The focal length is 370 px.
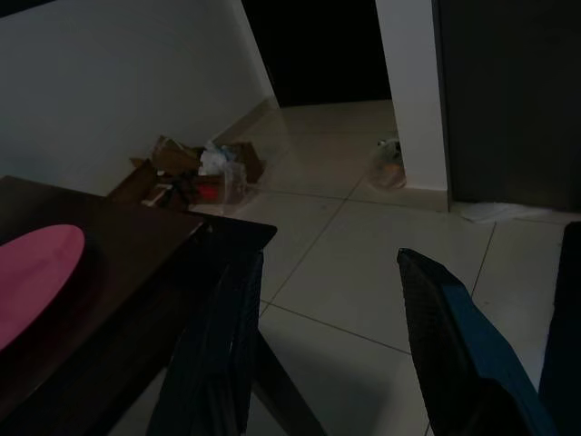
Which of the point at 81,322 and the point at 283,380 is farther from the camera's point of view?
the point at 283,380

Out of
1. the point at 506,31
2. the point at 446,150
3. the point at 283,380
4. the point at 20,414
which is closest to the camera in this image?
the point at 20,414

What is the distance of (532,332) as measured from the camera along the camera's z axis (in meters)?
0.803

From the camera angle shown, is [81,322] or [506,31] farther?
[506,31]

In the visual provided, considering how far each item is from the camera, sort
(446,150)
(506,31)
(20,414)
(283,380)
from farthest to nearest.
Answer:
1. (446,150)
2. (506,31)
3. (283,380)
4. (20,414)

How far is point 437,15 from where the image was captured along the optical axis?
850 mm

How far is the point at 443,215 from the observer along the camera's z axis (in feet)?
3.813

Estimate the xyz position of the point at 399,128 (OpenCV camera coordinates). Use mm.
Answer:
(325, -254, 1094)

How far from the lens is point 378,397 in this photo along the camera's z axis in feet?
2.684

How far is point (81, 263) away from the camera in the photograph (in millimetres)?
332

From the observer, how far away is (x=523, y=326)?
0.819 m

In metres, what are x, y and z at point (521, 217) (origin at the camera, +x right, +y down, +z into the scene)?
(0.658, 0.011, 1.046)

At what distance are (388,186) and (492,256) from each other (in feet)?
1.514

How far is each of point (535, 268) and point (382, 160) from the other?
625mm

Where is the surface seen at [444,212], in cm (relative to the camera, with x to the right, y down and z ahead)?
(49.0, -0.5, 117.2)

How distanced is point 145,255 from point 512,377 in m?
0.291

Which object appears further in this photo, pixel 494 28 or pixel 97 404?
pixel 494 28

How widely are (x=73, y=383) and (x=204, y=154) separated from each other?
1.399m

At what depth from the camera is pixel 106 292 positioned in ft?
0.947

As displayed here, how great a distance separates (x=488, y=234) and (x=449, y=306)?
1096 millimetres

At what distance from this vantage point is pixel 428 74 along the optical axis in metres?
0.941

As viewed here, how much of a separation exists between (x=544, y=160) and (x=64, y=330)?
108.4 centimetres

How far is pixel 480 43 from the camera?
2.767 ft
